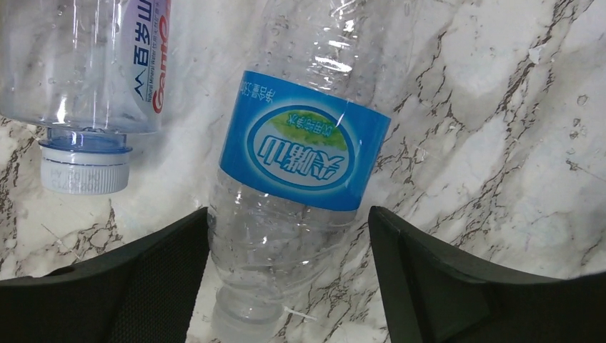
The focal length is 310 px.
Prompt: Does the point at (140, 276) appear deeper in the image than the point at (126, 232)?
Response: no

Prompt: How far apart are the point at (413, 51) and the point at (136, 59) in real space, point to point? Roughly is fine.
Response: 13 centimeters

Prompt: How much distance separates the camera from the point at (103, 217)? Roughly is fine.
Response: 17 centimeters

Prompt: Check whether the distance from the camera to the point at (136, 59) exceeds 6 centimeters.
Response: yes

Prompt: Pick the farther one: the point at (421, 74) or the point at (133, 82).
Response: the point at (421, 74)

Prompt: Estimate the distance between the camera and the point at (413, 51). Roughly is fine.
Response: 16 centimeters

